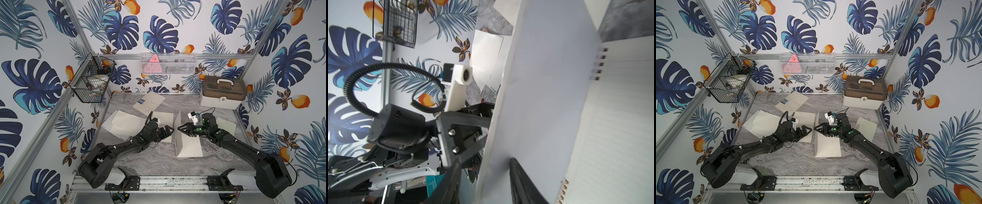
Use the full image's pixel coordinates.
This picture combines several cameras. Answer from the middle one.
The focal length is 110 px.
[request] Distance from the jaw tips to the open notebook at column 610, row 141 along the approach axis?
Options: 5.4 cm | 3.1 cm
[reply] 5.4 cm
[request] In this picture, the open notebook at column 610, row 141 is left of the gripper or right?
Options: right | left
[reply] right
